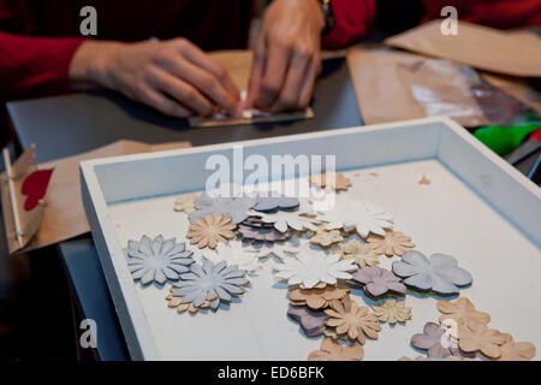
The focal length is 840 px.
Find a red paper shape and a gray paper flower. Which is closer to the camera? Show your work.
Red paper shape: at (35, 187), depth: about 67.6 cm
Gray paper flower: at (432, 272), depth: about 57.8 cm
Depths: 57.8 < 67.6
Answer: gray paper flower
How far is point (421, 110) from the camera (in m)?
0.789
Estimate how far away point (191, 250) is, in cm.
59.9
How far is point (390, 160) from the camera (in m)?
0.693
